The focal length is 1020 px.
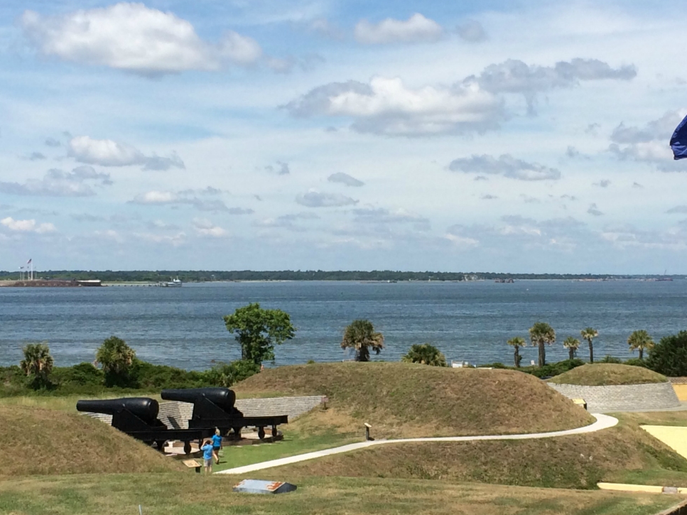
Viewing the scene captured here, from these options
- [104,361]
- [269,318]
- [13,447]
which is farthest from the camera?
[269,318]

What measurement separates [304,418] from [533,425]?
976 cm

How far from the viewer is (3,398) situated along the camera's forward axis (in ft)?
188

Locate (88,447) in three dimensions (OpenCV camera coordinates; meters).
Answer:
(-7.83, 5.92, 32.10)

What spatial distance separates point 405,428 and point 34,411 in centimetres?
1415

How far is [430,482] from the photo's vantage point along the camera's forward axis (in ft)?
96.1

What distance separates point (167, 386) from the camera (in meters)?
64.9

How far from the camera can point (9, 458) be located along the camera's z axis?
3033 centimetres

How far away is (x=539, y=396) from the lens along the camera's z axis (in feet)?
143

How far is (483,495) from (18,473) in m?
13.3

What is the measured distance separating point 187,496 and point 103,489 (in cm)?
227

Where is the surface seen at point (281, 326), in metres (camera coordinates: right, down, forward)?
(-4.59, 5.31, 77.79)

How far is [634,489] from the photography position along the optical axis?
108 ft

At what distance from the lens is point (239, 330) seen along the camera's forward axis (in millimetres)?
79440

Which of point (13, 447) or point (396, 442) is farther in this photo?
point (396, 442)

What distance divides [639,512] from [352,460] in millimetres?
12161

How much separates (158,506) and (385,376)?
73.0 feet

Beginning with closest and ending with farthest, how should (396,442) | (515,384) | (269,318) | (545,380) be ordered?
1. (396,442)
2. (515,384)
3. (545,380)
4. (269,318)

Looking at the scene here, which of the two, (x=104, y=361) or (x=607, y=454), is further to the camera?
(x=104, y=361)

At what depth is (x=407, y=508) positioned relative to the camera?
24935 millimetres

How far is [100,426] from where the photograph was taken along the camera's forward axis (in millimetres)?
34435

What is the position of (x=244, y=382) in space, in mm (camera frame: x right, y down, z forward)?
(-4768, 6174, 50301)

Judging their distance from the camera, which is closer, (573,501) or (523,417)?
(573,501)
